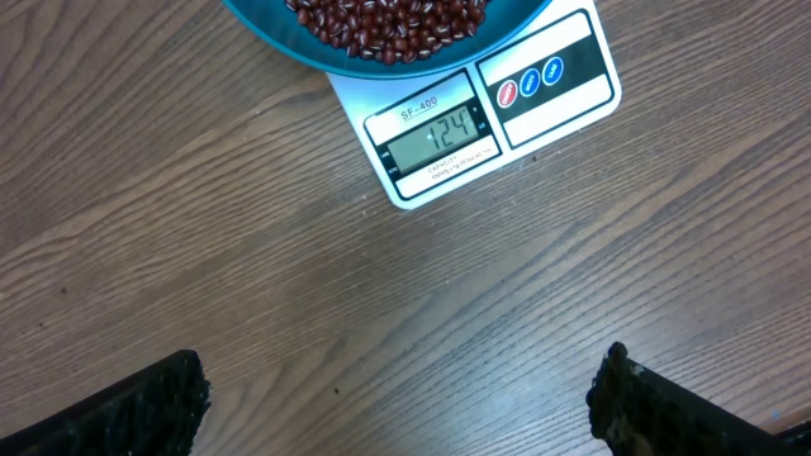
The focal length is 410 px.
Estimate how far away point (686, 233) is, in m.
0.272
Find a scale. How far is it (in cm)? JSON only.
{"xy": [449, 124], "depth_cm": 24.7}
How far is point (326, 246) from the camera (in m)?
0.282
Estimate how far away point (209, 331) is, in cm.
29.6
